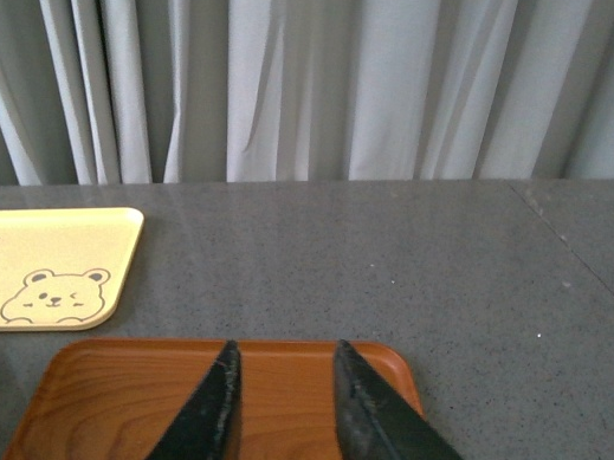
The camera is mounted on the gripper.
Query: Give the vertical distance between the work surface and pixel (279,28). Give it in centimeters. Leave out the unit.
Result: 22.0
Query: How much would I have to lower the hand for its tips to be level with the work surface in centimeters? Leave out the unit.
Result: 24.0
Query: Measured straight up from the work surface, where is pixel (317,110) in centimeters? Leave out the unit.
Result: 10.9
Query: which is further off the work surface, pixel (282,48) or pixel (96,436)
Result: pixel (282,48)
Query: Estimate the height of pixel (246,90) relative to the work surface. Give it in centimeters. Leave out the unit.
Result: 14.4
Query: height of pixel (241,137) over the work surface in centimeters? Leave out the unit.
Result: 7.7
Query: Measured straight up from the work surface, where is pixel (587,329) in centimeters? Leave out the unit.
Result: 0.0
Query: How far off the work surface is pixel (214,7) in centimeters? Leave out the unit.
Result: 24.0
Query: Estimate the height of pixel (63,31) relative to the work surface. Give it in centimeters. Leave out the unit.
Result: 22.0
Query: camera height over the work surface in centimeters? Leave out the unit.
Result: 31.5
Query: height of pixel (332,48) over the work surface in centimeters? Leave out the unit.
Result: 18.9
